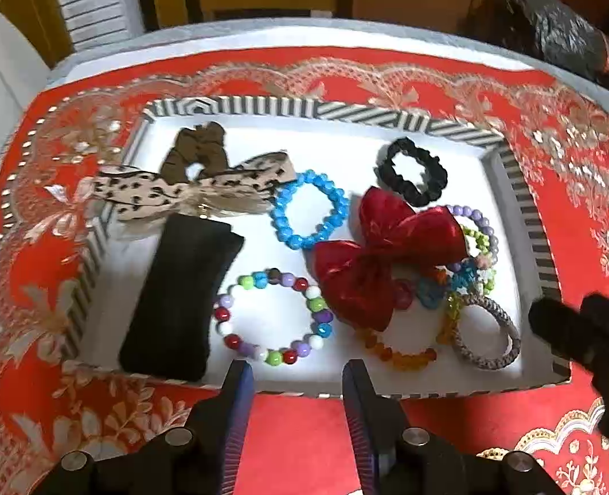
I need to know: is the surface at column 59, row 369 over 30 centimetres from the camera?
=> No.
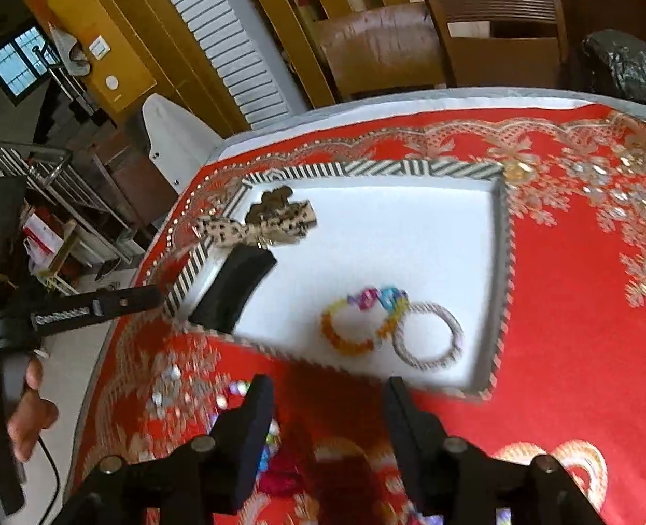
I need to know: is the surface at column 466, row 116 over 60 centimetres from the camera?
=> No.
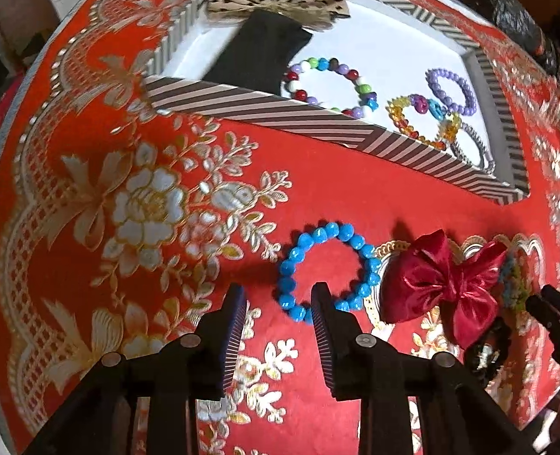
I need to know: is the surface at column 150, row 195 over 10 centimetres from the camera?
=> Yes.
